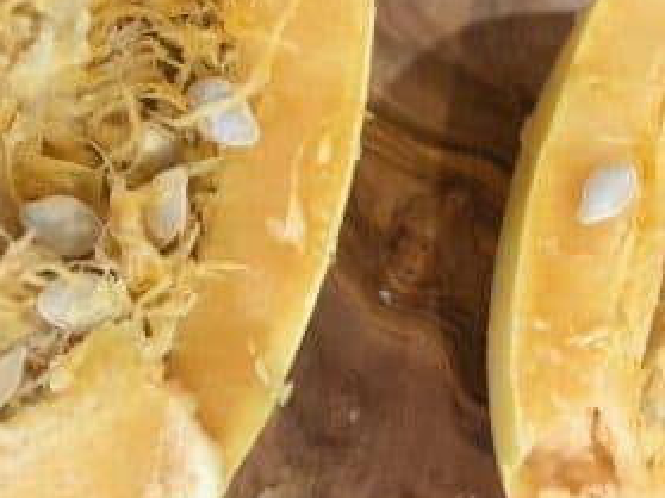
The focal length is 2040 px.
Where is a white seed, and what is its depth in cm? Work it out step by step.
Position in the image: (82, 301)
Edges: (36, 306), (127, 296)
Span in pixels = √((127 - 36)² + (306 - 296)²) = 92 px
Actual span ≈ 1.8 cm
Distance = focal length × actual span / span in pixels = 2040 × 1.8 / 92 = 39.9 cm
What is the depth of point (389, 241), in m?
0.48
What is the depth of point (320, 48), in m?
0.43
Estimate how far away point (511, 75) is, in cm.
50.2
